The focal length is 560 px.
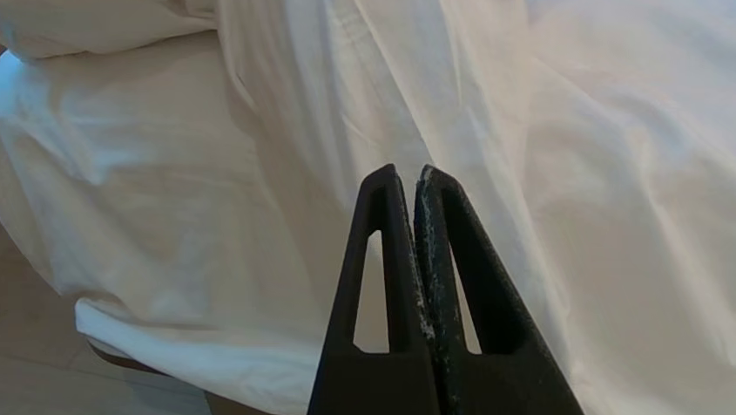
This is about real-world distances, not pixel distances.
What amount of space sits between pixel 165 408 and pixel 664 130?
0.788 meters

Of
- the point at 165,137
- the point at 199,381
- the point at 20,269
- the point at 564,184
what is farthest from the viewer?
the point at 20,269

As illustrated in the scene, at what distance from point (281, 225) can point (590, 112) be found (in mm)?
254

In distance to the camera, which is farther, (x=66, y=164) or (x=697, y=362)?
(x=66, y=164)

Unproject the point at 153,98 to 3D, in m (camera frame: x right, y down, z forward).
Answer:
(-0.169, -0.086, 0.441)

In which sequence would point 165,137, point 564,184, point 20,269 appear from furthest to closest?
point 20,269 > point 165,137 > point 564,184

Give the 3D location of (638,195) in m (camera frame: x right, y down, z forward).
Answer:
(0.132, -0.006, 0.271)

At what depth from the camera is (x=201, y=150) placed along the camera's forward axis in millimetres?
432

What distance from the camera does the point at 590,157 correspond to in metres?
0.273

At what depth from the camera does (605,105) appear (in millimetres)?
285

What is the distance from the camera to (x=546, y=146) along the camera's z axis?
277 mm

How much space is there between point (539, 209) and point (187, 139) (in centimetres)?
27.9

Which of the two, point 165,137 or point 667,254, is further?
point 165,137

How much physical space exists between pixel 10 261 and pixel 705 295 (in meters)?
1.150

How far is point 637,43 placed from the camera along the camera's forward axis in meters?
0.349

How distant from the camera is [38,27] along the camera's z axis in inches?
15.28

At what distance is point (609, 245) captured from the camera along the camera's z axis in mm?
268

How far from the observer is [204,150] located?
432 mm

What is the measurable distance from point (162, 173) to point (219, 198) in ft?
0.169

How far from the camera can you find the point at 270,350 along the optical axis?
0.516 m

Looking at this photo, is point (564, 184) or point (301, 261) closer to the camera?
point (564, 184)

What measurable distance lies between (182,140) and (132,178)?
67mm

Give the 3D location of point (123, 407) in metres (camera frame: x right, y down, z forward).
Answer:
(-0.364, 0.297, 0.832)
